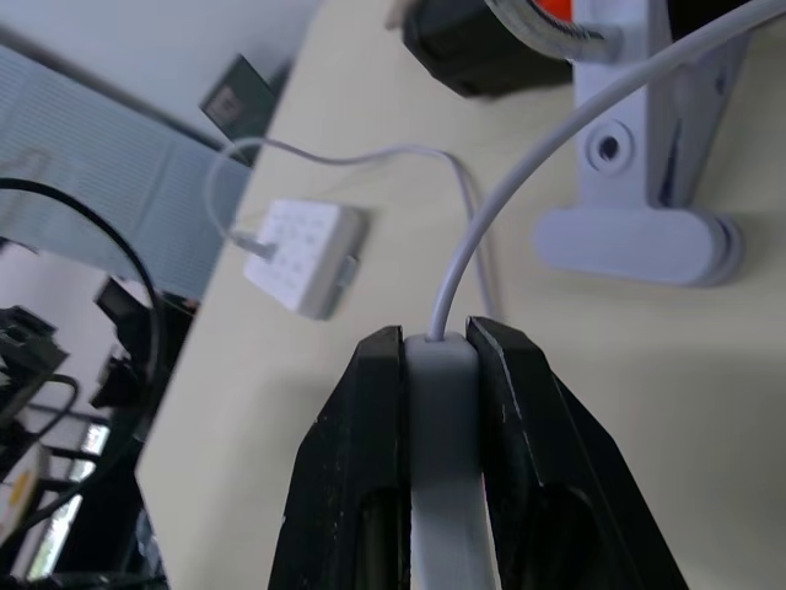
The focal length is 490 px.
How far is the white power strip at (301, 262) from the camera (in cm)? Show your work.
True size ≈ 8.2 cm
Edge pixels: (284, 306), (325, 203)
Apparent size = √((325 − 284)² + (306 − 203)²) = 111 px
Depth = focal length × true size ÷ apparent size = 490 × 8.2 ÷ 111 = 36.2 cm
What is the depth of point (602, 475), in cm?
6.1
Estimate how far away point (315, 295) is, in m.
0.343
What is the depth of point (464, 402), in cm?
8.3
